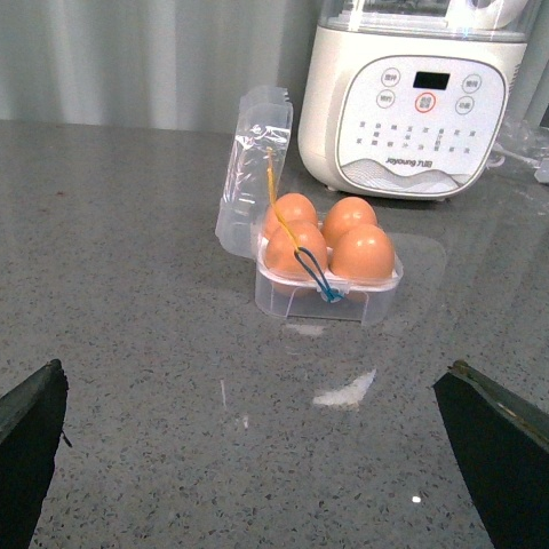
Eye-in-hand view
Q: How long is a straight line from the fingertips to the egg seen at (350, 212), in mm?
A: About 265 mm.
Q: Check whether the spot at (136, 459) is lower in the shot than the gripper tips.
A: Yes.
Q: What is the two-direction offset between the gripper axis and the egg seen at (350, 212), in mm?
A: Right: 95 mm, down: 55 mm.
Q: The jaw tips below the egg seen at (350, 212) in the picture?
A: Yes.
